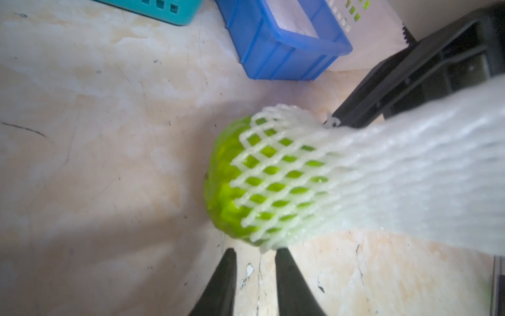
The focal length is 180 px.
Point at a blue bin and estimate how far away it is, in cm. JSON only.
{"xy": [279, 54], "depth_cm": 17.5}
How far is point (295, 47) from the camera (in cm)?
17.3
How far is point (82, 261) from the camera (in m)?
0.090
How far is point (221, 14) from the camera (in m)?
0.211
